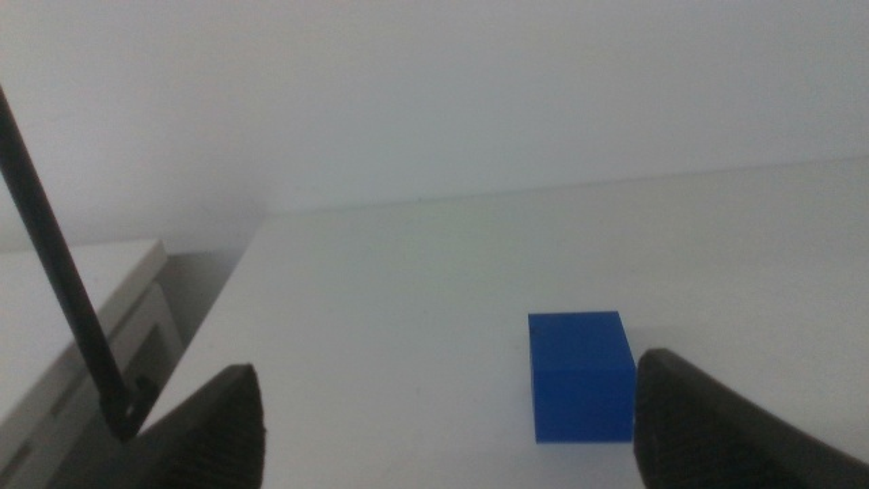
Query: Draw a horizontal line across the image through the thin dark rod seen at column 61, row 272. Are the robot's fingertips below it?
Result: Yes.
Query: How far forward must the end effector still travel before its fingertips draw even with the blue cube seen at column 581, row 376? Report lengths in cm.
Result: The blue cube seen at column 581, row 376 is 15.9 centimeters ahead.
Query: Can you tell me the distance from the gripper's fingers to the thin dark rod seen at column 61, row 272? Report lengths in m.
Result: I'd put it at 0.405 meters.
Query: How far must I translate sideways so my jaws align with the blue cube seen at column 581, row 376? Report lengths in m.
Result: For the blue cube seen at column 581, row 376: 0.069 meters to the right.
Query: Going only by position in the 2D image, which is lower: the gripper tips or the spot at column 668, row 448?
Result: The spot at column 668, row 448 is lower in the 2D image.
